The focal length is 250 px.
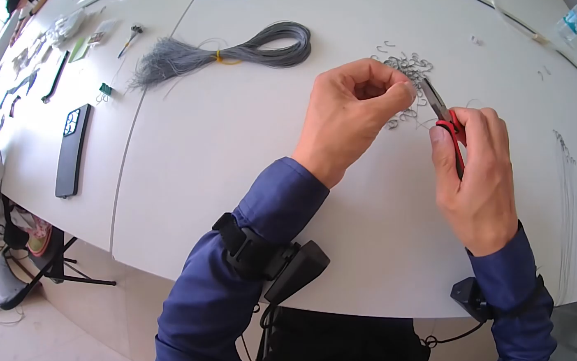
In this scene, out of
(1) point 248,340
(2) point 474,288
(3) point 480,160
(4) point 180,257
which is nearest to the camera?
(3) point 480,160

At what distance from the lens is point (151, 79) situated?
32.2cm

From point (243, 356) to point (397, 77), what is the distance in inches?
28.69

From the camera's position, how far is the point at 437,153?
18.5cm

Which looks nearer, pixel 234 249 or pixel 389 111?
pixel 389 111

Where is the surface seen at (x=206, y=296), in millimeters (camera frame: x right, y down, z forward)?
(-75, 99, 198)

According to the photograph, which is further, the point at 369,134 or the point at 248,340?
the point at 248,340

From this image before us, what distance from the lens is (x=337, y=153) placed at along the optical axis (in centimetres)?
18.8

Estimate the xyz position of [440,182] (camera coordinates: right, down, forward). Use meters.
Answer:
(0.126, 0.000, 0.183)

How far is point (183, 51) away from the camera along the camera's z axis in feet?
1.07

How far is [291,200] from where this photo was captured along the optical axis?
0.20 metres

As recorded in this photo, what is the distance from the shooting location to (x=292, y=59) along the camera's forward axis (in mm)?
299

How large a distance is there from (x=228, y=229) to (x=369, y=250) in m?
0.14

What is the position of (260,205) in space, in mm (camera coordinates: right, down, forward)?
(-22, 20, 200)

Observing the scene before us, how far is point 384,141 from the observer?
0.27 m

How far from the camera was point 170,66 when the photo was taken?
32.0cm

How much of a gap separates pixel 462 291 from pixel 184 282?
29.4 cm

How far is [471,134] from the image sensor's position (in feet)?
0.54

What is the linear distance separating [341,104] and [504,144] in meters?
0.15

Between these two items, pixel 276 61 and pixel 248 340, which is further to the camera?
pixel 248 340

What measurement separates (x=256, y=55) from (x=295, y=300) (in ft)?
0.99

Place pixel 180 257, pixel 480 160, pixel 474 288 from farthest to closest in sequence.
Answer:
pixel 180 257 > pixel 474 288 > pixel 480 160

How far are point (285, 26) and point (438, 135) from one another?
0.853 feet
